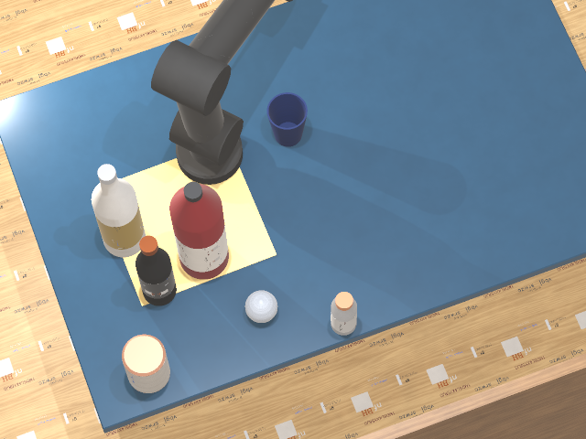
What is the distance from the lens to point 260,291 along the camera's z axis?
3404 millimetres

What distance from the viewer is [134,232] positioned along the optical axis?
3.394 m

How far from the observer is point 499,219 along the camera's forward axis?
11.466ft

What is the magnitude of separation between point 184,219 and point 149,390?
333 mm

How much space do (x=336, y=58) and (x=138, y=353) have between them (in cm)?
69.9

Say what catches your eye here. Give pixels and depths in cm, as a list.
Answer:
- cup (287, 118): 355.4 cm
- bottle (343, 314): 332.9 cm

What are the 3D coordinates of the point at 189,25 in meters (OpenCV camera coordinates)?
(-0.233, -0.439, 4.431)

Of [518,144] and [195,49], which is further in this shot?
[518,144]

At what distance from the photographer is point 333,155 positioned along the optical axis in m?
3.544

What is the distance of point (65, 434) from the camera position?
4.089 metres

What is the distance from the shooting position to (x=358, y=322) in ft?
11.250

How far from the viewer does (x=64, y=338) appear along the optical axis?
4166 millimetres

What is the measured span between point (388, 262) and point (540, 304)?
80.0 centimetres

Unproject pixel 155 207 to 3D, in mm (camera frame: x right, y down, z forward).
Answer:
(-247, -22, 3512)

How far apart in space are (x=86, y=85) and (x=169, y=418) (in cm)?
83.6

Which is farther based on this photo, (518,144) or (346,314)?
(518,144)

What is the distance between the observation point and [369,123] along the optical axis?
356.6 cm
